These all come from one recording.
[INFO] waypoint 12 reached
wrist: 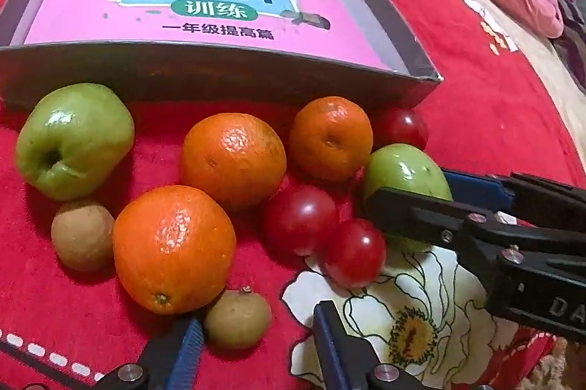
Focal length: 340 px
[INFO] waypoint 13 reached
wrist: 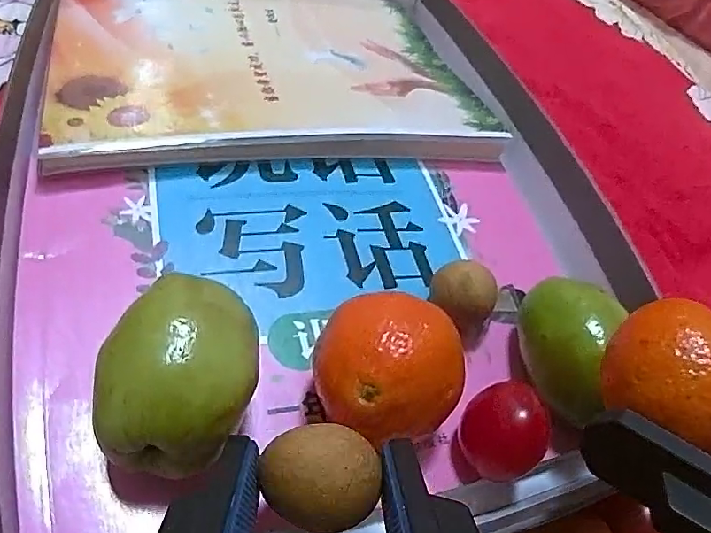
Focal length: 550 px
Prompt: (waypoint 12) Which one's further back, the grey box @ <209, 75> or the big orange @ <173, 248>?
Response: the grey box

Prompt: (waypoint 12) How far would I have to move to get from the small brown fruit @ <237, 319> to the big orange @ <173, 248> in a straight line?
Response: 3.3 centimeters

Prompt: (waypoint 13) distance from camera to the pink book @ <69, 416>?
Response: 13.8 centimeters

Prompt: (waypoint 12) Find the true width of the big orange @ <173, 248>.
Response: 3.9 centimeters

